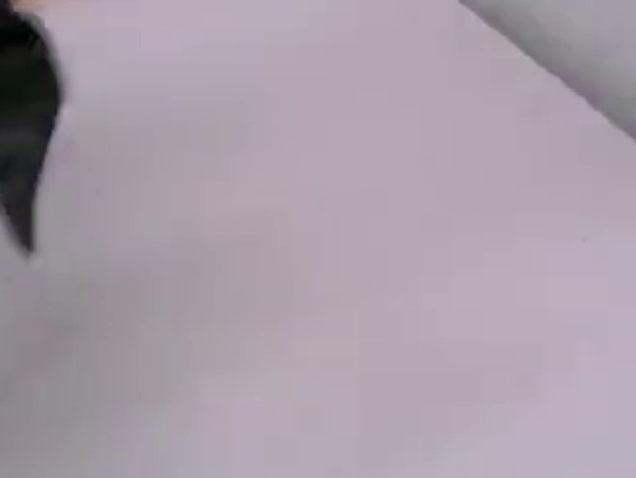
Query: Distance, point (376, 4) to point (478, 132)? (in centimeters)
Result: 12.8 centimeters.
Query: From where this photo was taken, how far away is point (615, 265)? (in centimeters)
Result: 36.8 centimeters.
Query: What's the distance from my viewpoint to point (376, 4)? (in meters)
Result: 0.494 meters.
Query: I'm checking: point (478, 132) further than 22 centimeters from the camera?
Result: Yep.
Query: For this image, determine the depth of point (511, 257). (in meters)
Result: 0.364 meters.
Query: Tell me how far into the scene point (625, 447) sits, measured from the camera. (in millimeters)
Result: 304 millimeters.
